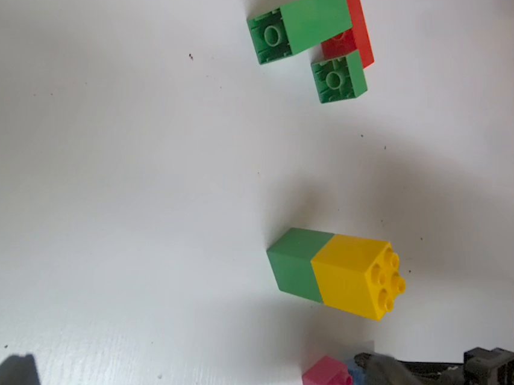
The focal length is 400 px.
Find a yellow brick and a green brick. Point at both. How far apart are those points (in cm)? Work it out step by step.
Yellow brick: at (357, 266), depth ≈ 23.5 cm
Green brick: at (293, 251), depth ≈ 26.9 cm
Difference across the image ≈ 3.0 cm
Depth difference = 26.9 - 23.5 = 3.4 cm
Distance = sqrt(difference across the image^2 + depth difference^2) = sqrt(3.0^2 + 3.4^2) = 4.5 cm
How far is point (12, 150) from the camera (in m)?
0.185
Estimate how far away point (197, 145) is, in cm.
24.9
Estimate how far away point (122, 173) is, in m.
0.217
